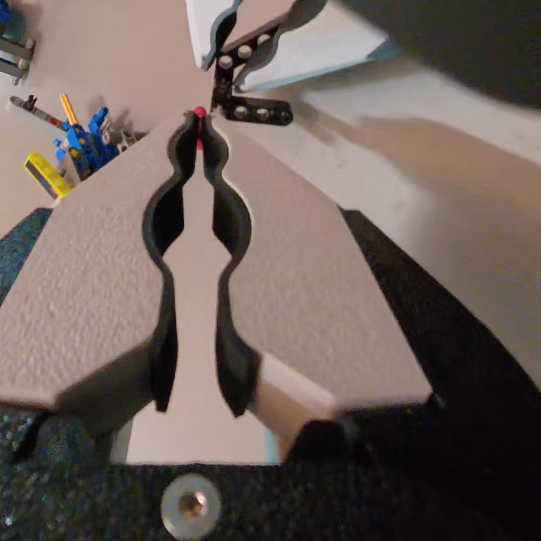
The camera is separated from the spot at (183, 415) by 26.2 cm.
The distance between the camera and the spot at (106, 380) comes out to 6.9 cm.
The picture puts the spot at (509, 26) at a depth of 3.5 cm.
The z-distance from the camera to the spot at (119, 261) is 8.3 cm.
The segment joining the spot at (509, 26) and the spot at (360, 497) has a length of 4.7 cm.
